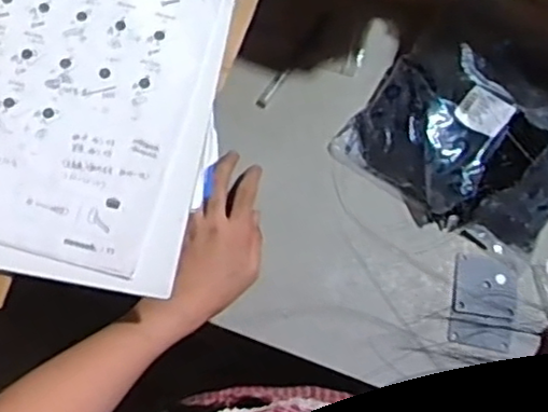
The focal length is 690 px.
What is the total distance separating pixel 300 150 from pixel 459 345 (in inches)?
10.28

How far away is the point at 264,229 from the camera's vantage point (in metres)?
0.71

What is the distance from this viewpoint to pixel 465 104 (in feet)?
2.30

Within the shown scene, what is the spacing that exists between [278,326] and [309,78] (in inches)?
10.79

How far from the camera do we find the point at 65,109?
591 mm

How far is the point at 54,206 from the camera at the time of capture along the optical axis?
0.57 metres

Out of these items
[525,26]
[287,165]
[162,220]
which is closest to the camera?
[162,220]

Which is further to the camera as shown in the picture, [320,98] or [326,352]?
[320,98]

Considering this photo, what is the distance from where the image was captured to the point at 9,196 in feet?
1.86

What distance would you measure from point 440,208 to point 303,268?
15.3 centimetres

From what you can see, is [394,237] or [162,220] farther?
[394,237]

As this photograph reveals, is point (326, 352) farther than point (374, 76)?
No

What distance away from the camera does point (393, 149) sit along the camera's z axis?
729 mm

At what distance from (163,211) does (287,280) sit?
0.18 metres

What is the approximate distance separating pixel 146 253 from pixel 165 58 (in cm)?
17.4

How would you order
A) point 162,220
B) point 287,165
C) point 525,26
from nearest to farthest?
point 162,220, point 525,26, point 287,165

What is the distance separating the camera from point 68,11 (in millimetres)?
615

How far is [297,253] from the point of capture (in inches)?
28.06

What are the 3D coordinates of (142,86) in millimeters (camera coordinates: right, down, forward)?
(-115, -104, 600)

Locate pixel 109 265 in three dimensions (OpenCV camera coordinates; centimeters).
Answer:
(-13.4, 4.9, 55.7)

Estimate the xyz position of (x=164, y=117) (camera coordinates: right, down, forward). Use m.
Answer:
(-0.095, -0.077, 0.594)

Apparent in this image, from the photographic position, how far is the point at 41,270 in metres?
0.56

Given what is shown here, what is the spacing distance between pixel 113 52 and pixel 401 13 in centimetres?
31.9
